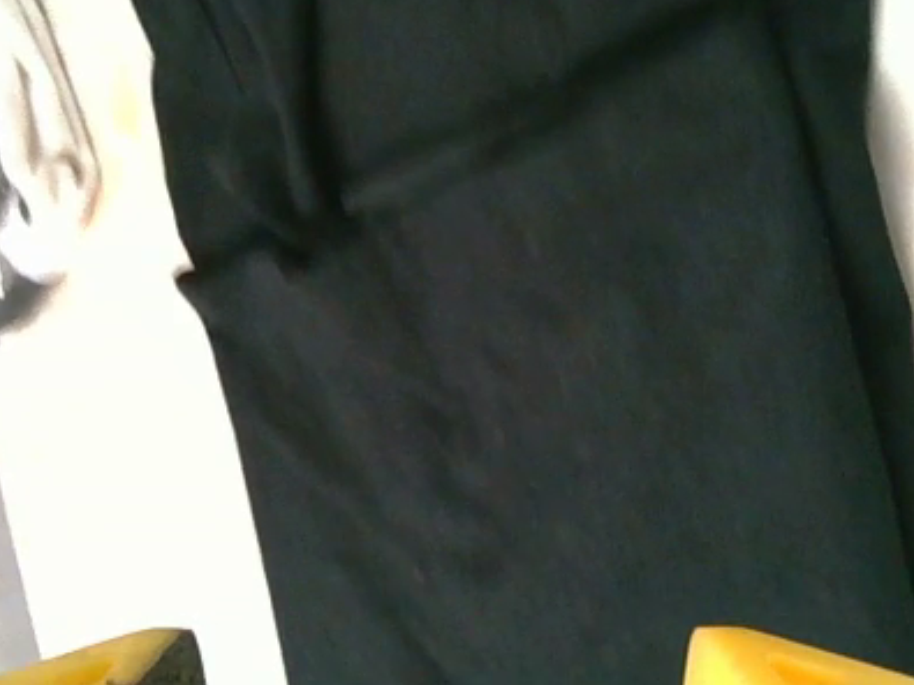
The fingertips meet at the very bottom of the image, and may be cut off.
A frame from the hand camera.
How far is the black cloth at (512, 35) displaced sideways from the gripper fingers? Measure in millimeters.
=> right: 19mm
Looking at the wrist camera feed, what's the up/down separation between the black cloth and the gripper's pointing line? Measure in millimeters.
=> up: 39mm
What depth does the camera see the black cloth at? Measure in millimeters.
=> approximately 233mm
